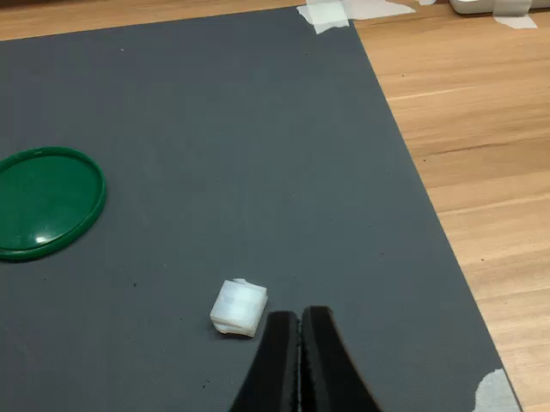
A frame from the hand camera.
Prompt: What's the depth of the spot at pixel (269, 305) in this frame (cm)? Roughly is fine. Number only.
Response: 24

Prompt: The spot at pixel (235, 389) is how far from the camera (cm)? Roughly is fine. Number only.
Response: 16

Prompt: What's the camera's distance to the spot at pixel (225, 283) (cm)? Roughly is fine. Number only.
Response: 23

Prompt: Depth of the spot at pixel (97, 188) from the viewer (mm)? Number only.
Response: 321

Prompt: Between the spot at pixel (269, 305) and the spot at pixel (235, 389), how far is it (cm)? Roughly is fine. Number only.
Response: 11

